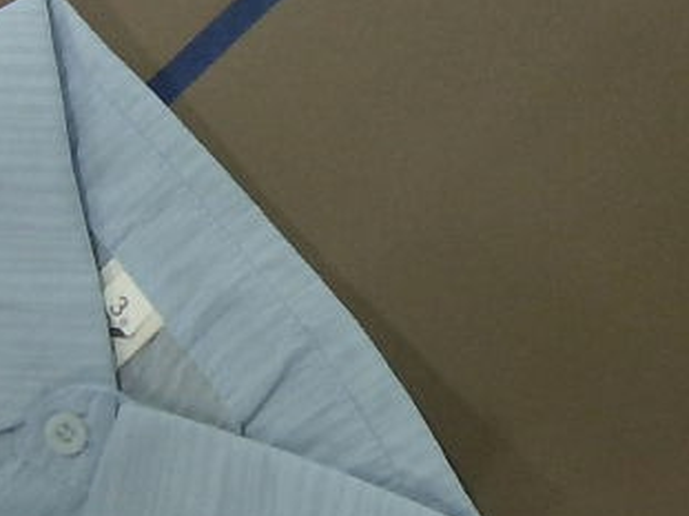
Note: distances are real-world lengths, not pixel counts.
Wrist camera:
The distance separating point (459, 408) and point (475, 244) is roughly 1.8 inches.
The image puts point (566, 289) at a depth of 10.9 inches.
The camera is separated from point (475, 244) by 11.1 inches.
Along the camera's viewing axis, point (459, 408) is 11.1 inches out.
The estimated depth of point (72, 351) from the camera is 12.0 inches.
The Euclidean distance from point (72, 351) to point (517, 337) measures 5.0 inches.
Taking depth into account, point (566, 289) and point (280, 54) are 4.2 inches apart.
